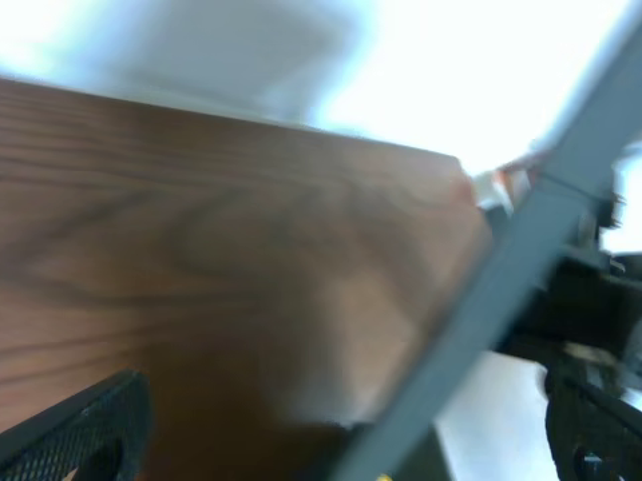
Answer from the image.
Depth-wise, the spot at (x=127, y=418) or the spot at (x=42, y=187): which comes first?
Answer: The spot at (x=127, y=418)
Which is farther from the spot the photo was taken from, the spot at (x=174, y=159) or the spot at (x=573, y=420)?
Answer: The spot at (x=174, y=159)
From the camera's point of view, is the spot at (x=288, y=178) more than 7.4 inches away?
Answer: Yes
Which of the spot at (x=371, y=409) or the spot at (x=66, y=47) is the shorter distance from the camera?
Answer: The spot at (x=66, y=47)
